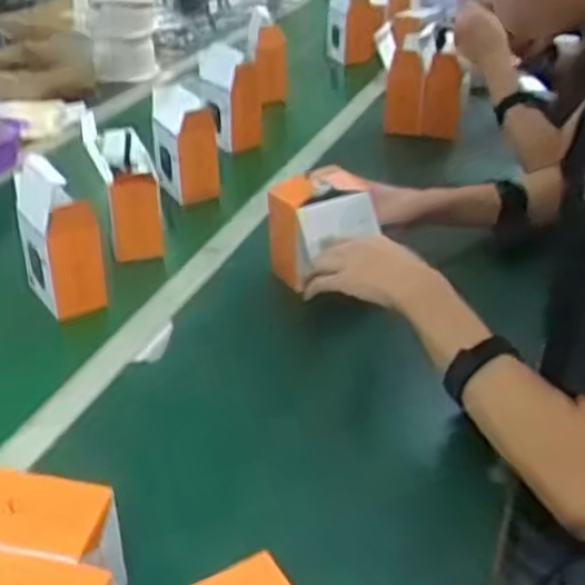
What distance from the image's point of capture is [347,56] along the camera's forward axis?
1.975 m

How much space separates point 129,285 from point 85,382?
271 mm

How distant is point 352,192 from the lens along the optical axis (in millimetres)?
964

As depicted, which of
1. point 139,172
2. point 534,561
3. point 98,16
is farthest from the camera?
point 98,16

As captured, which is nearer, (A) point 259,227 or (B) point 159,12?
(A) point 259,227

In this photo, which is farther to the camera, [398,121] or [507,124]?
[398,121]

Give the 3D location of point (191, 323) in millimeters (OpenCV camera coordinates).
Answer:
(-119, 36, 930)

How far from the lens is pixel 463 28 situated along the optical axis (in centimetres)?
127.8

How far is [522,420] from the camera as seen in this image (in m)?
0.664

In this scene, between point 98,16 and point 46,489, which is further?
point 98,16

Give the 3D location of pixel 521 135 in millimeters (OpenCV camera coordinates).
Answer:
(364, -252, 1296)

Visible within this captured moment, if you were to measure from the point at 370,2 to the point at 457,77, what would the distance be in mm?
580

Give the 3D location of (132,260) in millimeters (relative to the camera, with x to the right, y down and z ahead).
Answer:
(-213, -42, 1047)

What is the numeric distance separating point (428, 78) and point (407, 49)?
0.111 metres

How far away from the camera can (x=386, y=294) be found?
79.4cm

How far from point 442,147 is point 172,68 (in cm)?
72.9

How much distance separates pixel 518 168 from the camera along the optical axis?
128.2cm

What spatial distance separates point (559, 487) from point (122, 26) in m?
1.424

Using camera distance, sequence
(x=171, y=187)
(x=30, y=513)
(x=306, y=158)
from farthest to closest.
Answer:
1. (x=306, y=158)
2. (x=171, y=187)
3. (x=30, y=513)

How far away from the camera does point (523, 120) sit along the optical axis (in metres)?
1.296

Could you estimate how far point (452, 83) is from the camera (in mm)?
1475

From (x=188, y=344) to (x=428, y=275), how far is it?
28.3cm

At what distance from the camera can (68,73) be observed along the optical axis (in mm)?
1717
